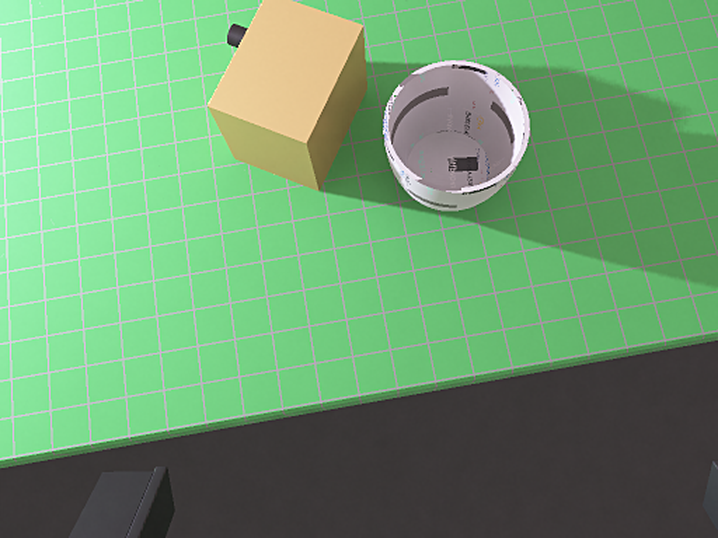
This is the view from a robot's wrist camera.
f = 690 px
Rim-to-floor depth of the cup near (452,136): 5.9 cm
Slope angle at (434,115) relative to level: 72 degrees
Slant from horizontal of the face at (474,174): 0 degrees
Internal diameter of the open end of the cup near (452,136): 7.5 cm
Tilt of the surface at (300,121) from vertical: 90 degrees
